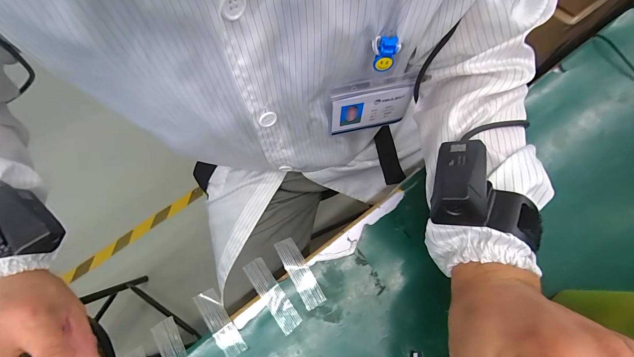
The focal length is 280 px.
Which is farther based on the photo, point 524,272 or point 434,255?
point 434,255

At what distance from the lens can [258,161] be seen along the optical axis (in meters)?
0.39

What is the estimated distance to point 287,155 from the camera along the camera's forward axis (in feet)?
1.22

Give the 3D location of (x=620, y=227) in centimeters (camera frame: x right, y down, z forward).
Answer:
(36.3, 5.8, 33.8)

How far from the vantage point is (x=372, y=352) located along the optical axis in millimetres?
255

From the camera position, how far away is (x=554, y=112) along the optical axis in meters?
0.39

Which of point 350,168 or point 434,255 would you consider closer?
point 434,255

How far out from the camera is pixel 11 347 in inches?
8.49

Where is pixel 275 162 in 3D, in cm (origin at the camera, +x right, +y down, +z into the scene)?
(-5.6, -2.1, 38.3)

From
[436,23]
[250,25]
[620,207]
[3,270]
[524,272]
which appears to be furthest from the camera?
[620,207]

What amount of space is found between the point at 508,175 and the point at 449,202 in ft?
0.25

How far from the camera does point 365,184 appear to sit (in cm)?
52.1

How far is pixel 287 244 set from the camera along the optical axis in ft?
0.94

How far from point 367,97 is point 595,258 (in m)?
0.36

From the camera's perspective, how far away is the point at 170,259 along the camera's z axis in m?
1.03

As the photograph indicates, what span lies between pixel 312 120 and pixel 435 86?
135mm

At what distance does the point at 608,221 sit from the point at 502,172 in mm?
255

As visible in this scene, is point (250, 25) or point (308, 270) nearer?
point (250, 25)

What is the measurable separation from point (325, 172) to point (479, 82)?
260mm

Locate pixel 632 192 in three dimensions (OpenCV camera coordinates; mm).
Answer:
(353, 16, 317)

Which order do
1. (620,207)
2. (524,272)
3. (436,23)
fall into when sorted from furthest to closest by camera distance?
(620,207) → (436,23) → (524,272)

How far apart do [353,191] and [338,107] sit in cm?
23.6

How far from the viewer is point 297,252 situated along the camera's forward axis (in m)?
0.28
